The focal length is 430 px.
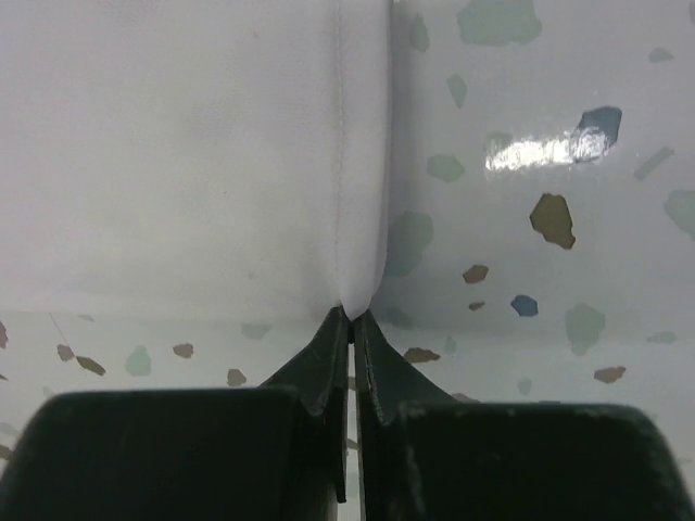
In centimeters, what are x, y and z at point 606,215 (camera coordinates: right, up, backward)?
(7.3, 1.5, -12.3)

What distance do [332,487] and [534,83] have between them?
4.15 inches

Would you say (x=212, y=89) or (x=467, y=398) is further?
(x=212, y=89)

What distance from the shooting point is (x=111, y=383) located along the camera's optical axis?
0.196 meters

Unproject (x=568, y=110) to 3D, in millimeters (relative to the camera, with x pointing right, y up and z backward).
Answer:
(56, 41, -111)

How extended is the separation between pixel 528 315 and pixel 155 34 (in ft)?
0.467

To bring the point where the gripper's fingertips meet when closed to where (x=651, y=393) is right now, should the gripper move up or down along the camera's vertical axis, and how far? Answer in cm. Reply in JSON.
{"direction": "down", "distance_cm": 2.7}

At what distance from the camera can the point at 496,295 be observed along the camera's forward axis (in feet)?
0.465

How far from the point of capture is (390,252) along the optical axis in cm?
14.0

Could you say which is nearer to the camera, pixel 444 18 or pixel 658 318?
pixel 444 18

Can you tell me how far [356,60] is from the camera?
0.370 ft

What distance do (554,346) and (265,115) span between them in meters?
0.122

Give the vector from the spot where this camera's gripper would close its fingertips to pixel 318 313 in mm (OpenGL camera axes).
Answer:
(-12, 1, -7)

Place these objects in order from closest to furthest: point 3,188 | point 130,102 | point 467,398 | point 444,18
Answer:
point 467,398
point 444,18
point 130,102
point 3,188

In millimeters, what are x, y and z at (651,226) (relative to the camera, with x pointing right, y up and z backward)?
(86, 12, -123)

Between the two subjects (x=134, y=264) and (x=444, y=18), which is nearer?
(x=444, y=18)

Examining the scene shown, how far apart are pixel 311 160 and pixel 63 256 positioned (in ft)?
0.358

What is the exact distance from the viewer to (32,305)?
0.180 meters

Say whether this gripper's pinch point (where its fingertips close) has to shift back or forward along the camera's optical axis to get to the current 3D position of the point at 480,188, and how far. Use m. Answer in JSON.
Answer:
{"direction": "back", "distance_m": 0.024}

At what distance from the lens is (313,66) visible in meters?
0.116

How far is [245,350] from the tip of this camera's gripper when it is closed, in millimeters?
51

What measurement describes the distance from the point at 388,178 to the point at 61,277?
0.450ft

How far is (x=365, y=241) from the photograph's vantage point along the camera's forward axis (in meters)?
0.137

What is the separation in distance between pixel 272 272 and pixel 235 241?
0.055 feet

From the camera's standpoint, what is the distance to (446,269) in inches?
5.50

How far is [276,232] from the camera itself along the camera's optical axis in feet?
0.469

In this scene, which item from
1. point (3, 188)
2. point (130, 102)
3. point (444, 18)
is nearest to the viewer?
point (444, 18)
